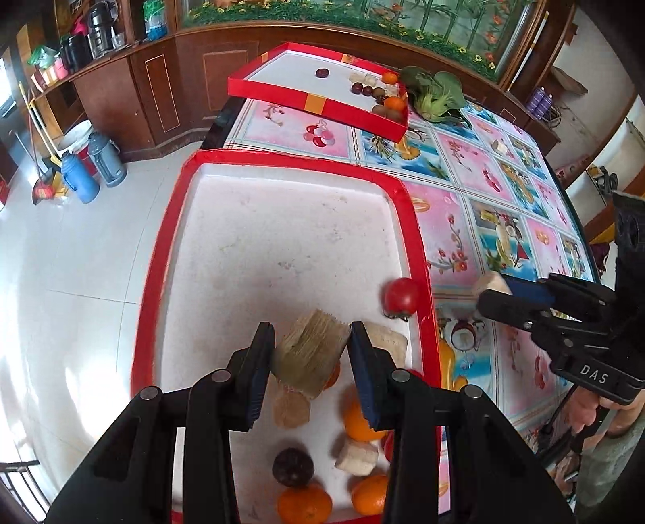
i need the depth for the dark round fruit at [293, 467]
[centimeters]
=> About 11.1 centimeters.
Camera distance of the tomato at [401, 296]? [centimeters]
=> The camera is 17.4 centimeters from the tomato at [401, 296].
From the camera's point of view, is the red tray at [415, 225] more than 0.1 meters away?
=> yep
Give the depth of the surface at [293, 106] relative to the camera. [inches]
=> 11.4 inches from the camera.
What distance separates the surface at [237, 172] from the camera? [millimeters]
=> Roughly 212 millimeters.
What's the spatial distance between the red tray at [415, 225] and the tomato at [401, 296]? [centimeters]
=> roughly 7.1 centimeters
